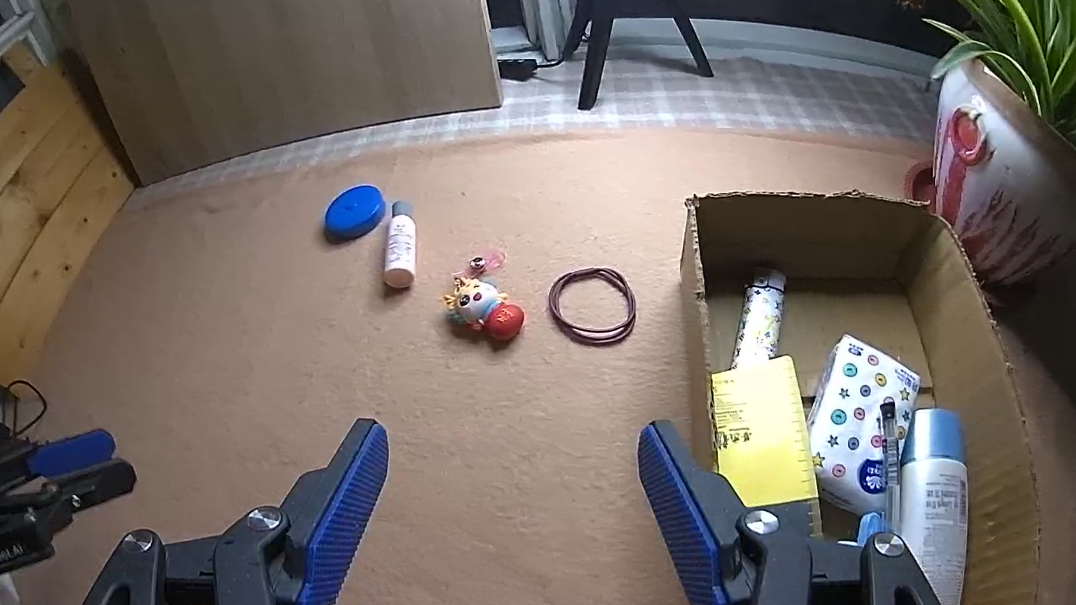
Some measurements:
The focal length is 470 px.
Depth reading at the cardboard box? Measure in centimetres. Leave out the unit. 22.8
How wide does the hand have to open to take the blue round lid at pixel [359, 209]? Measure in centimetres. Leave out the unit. 5.2
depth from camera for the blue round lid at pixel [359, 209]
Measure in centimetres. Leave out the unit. 34.2
